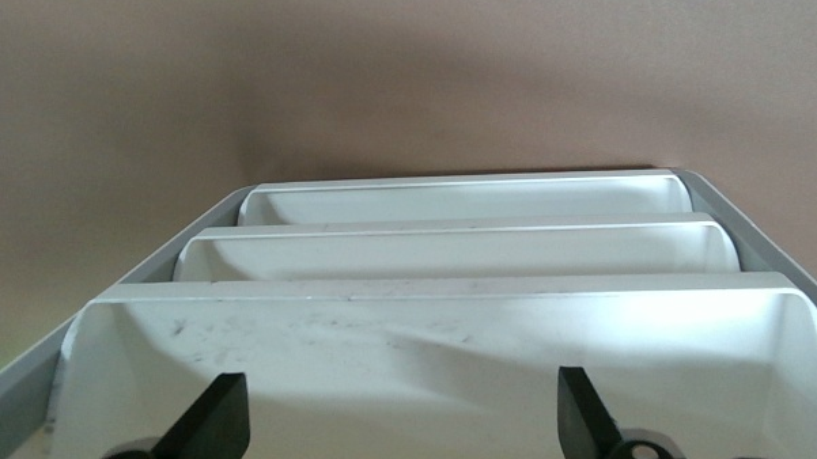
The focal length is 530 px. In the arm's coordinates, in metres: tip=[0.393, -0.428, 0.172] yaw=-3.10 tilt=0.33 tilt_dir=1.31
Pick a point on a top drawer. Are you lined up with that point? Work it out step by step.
Top drawer: pixel (435, 352)
Going straight down, the gripper lands at: (417, 329)
Error right in the image: about 0.007 m
Error up in the image: about -0.008 m
Image right, in the arm's axes = (cos(yaw), sin(yaw)) = (cos(-3.10), sin(-3.10)) = (-0.999, -0.042)
Image up, in the arm's axes = (-sin(yaw), cos(yaw)) = (0.042, -0.999)
Move = error right * image right + error up * image up = 0.007 * (-0.999, -0.042) + (-0.008) * (0.042, -0.999) = (-0.007, 0.008) m
Goal = tip + move = (0.393, -0.428) + (-0.007, 0.008) = (0.386, -0.420) m
Distance to move = sqrt((-0.007)^2 + 0.008^2) = 0.011 m
Lined up (within 0.02 m)? 0.011 < 0.02, so yes
